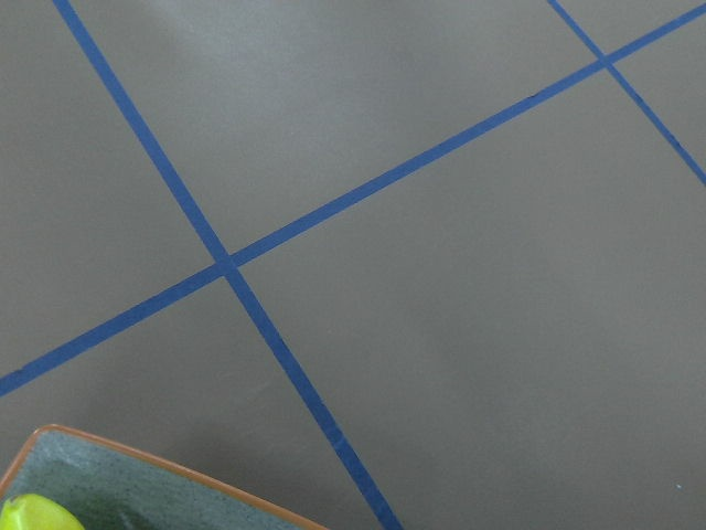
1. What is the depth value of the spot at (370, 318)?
0.355 m
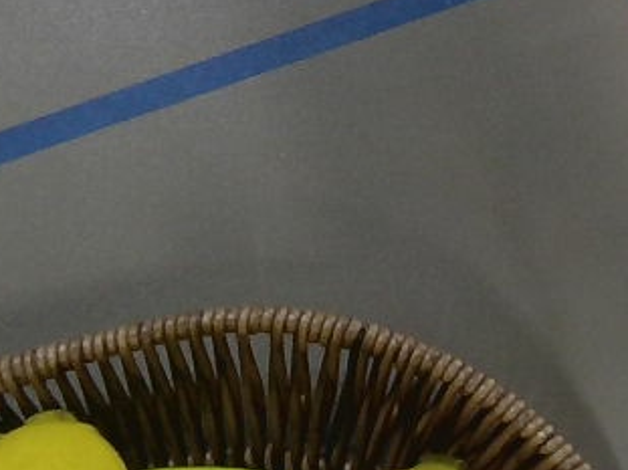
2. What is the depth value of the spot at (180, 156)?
0.294 m
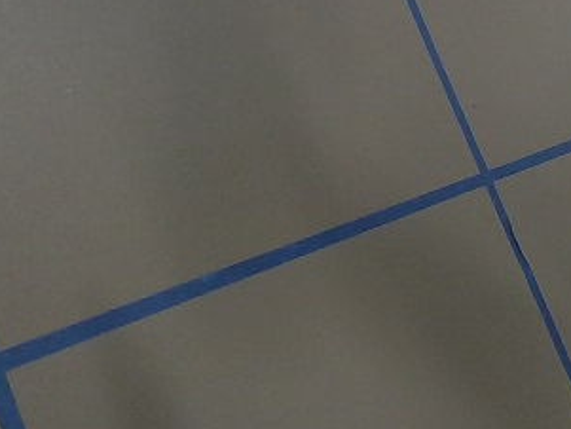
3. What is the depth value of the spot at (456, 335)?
0.601 m
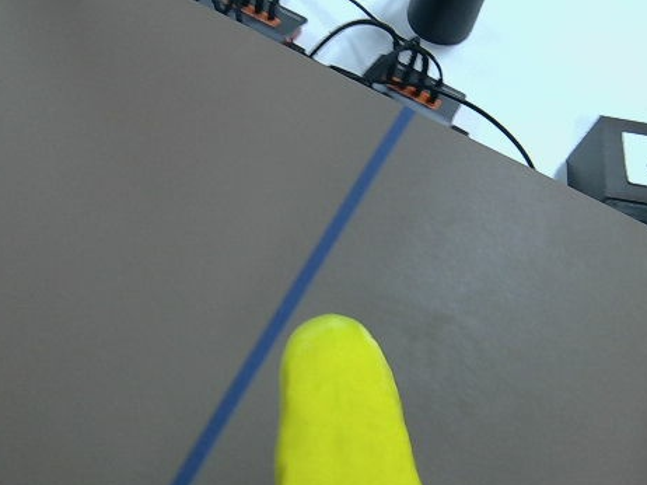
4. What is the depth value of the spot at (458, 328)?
0.431 m
